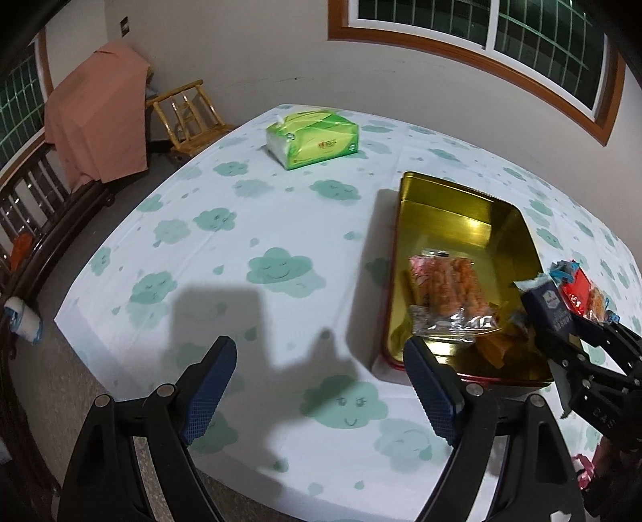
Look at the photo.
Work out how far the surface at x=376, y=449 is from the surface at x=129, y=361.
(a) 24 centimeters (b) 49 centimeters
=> a
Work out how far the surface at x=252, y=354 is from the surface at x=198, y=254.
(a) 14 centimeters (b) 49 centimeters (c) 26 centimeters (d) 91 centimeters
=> a
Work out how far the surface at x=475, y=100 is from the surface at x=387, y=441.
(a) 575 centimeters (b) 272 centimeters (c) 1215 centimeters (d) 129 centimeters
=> d
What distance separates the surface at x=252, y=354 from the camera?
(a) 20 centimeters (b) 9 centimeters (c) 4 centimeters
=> a
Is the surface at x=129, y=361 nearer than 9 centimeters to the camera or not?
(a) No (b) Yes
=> a
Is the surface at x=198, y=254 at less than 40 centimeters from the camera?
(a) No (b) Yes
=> b
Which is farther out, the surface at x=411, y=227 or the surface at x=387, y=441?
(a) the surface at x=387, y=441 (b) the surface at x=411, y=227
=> b
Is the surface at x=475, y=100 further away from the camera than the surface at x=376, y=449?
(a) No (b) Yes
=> b
